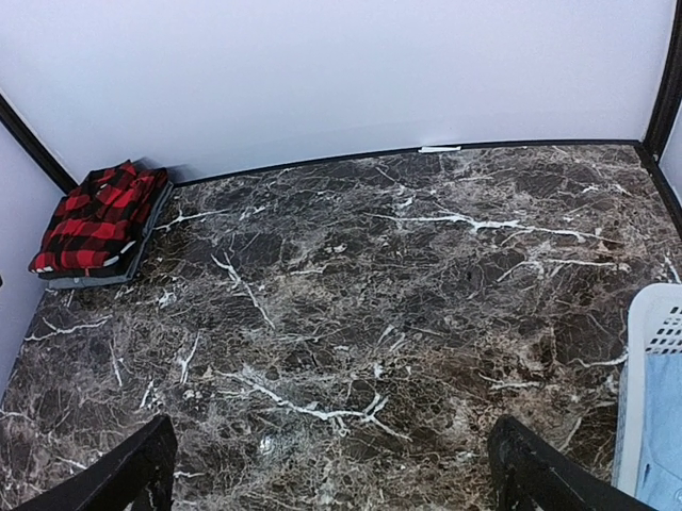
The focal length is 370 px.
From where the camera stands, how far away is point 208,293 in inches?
18.62

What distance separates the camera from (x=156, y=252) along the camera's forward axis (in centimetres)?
55.8

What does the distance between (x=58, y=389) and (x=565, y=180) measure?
2.688 ft

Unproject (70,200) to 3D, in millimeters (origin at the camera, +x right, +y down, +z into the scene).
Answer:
(-522, -111, 598)

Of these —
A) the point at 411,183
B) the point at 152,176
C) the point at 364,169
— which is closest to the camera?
the point at 411,183

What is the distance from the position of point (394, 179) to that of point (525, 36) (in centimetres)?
27.3

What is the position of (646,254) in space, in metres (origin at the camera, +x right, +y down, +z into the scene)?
(0.370, -0.002, 0.318)

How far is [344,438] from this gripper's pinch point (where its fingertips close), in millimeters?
255

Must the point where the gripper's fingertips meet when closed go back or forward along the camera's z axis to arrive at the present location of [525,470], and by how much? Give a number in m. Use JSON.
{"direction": "back", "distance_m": 0.022}

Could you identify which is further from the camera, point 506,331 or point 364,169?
point 364,169

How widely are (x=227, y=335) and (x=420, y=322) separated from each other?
0.745ft

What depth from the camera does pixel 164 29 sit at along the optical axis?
420 millimetres

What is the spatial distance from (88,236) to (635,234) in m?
0.786

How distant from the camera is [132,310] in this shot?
19.63 inches

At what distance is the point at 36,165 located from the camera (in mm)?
638

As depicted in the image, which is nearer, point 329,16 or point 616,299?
point 616,299

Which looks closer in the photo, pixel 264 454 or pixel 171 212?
pixel 264 454

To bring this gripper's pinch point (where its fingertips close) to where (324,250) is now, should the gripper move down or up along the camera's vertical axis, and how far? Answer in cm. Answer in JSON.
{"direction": "up", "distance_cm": 5.9}

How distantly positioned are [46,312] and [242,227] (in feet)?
1.533

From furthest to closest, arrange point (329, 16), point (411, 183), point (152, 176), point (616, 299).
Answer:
1. point (152, 176)
2. point (411, 183)
3. point (329, 16)
4. point (616, 299)

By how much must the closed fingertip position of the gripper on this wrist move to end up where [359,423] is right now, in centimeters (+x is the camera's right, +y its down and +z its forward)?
(2.7, 10.7, 23.0)

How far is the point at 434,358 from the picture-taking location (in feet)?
1.115

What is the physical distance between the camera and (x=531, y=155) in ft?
1.487

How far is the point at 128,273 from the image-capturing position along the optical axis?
1.726ft

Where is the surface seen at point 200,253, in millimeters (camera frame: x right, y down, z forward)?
(-195, -4, 522)

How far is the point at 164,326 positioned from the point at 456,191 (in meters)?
0.433

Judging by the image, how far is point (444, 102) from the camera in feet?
1.560
